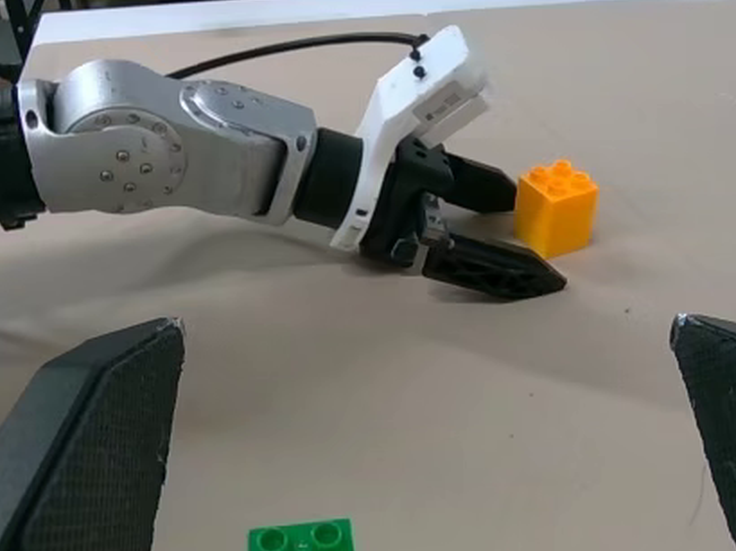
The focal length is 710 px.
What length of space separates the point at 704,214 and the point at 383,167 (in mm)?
211

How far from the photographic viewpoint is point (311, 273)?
0.369m

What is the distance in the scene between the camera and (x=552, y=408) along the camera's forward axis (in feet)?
0.966

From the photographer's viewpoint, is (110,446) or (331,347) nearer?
(110,446)

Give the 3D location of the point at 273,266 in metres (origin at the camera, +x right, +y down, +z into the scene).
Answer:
(-0.050, -0.005, 0.374)

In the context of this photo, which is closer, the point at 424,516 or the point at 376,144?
the point at 424,516

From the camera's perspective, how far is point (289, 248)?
0.386 metres

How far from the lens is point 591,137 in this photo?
498 millimetres

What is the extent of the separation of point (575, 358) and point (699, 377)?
231mm

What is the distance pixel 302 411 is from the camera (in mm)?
292

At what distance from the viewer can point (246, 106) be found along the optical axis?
0.318 meters

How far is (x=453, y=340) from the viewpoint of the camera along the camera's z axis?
32.9cm

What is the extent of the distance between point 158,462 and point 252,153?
0.236 metres

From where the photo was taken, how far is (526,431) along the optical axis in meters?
0.284

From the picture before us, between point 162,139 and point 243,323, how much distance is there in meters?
0.095

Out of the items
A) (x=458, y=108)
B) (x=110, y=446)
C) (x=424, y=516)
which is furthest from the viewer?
(x=458, y=108)

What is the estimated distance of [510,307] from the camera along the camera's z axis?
349 mm

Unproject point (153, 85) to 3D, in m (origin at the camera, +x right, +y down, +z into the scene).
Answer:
(-0.091, -0.081, 0.300)

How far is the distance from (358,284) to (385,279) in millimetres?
14

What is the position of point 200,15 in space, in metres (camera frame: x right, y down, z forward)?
(-0.178, -0.275, 0.744)

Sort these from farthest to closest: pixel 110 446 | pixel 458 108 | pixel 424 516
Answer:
1. pixel 458 108
2. pixel 424 516
3. pixel 110 446

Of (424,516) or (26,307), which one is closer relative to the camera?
(424,516)

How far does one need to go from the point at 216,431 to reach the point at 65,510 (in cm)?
22.6
